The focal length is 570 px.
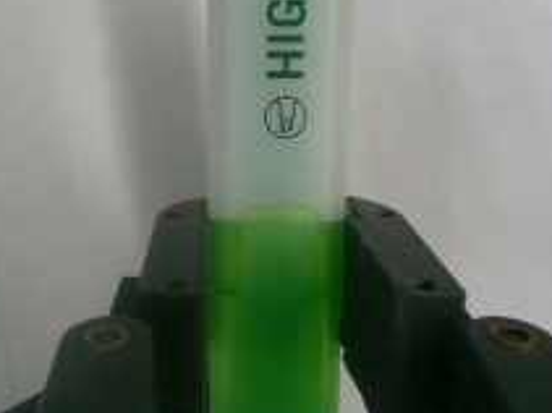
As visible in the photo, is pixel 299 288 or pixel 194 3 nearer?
pixel 299 288

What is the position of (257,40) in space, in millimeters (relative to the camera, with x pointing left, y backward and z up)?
(3, -79, 23)

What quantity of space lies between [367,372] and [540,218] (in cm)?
11.5

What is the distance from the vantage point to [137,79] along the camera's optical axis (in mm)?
162

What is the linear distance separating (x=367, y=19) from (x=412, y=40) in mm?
15

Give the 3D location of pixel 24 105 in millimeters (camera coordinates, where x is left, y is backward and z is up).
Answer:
(71, -154, 28)

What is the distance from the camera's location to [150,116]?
160mm

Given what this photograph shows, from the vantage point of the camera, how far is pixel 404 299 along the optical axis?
7.2 centimetres

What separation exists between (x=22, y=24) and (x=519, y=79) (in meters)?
0.150

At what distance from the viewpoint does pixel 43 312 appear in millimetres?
143

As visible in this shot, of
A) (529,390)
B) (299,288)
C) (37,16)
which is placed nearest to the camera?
(529,390)

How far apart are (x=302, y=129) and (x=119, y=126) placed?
0.092 m

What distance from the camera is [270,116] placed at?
80 millimetres

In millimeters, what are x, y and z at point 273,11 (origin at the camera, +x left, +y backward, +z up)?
(1, -79, 27)

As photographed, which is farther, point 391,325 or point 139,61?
point 139,61

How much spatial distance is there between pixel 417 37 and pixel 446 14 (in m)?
0.013

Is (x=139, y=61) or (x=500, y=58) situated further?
(x=500, y=58)

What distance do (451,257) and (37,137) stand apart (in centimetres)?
12.1

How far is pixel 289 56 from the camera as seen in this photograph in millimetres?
79

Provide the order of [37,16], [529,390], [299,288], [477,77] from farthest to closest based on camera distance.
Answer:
[477,77]
[37,16]
[299,288]
[529,390]

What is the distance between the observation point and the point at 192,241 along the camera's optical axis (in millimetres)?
81

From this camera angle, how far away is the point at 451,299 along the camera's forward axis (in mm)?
73

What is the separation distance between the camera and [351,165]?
0.167 metres
